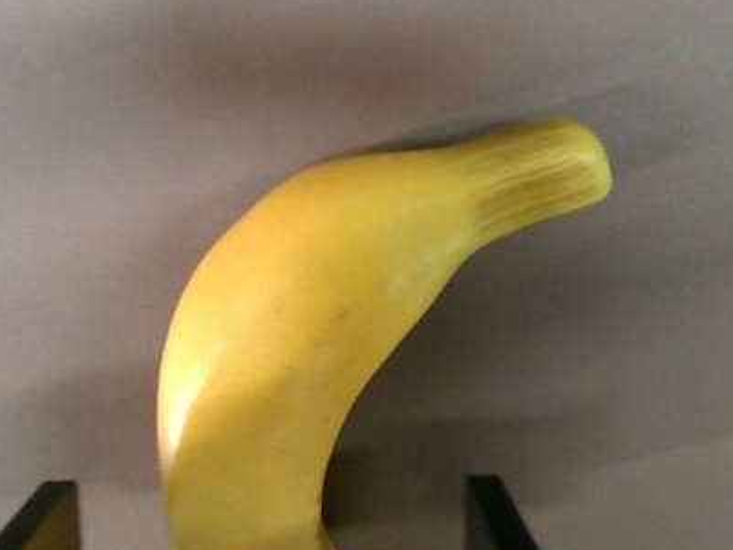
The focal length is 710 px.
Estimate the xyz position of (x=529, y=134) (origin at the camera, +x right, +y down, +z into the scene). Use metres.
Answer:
(0.029, -0.025, 0.126)

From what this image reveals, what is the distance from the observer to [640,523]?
0.589 feet

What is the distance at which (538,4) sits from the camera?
0.13 m

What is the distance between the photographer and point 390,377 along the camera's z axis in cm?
16.1

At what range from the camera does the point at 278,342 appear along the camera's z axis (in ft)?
0.40

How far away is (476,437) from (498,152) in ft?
0.24

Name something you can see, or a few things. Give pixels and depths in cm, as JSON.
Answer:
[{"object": "banana", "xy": [333, 296], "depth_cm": 12.0}]

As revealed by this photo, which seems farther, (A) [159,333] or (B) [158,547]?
(B) [158,547]

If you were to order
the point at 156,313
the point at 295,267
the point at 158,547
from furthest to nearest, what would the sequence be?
the point at 158,547 → the point at 156,313 → the point at 295,267

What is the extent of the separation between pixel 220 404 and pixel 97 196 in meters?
0.05

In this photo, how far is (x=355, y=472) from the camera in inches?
6.73

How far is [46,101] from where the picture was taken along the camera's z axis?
0.13 metres

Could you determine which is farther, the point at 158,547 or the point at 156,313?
the point at 158,547

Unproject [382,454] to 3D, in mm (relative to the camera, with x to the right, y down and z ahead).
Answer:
(4, 42, 169)

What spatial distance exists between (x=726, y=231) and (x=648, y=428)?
4.9cm

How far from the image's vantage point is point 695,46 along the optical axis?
13.4 cm

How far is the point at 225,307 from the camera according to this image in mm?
124
